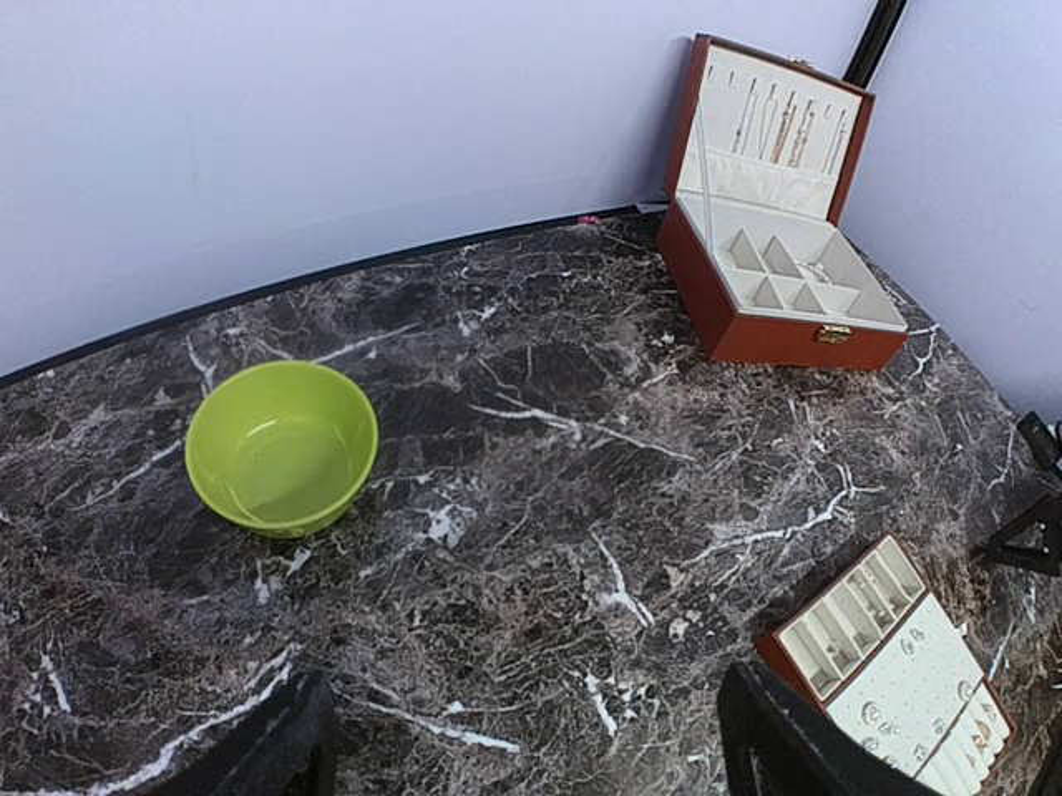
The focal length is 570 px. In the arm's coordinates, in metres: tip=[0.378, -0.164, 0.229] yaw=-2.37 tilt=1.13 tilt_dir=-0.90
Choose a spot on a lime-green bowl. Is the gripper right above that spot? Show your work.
Lime-green bowl: at (286, 438)
Spot straight below the gripper: (449, 764)
Offset right in the image ≈ -0.116 m
Offset up in the image ≈ 0.184 m
Image right, in the arm's axes = (cos(yaw), sin(yaw)) = (cos(-2.37), sin(-2.37)) = (-0.717, -0.697)
Image up, in the arm's axes = (-sin(yaw), cos(yaw)) = (0.697, -0.717)
Move = offset right × image right + offset up × image up = -0.116 × (-0.717, -0.697) + 0.184 × (0.697, -0.717) = (0.211, -0.051) m
Target = tip + move = (0.378, -0.164) + (0.211, -0.051) = (0.589, -0.215) m
Distance to move = √(0.211² + (-0.051)²) = 0.217 m
Lined up (within 0.02 m)? 0.217 ≥ 0.02, so no
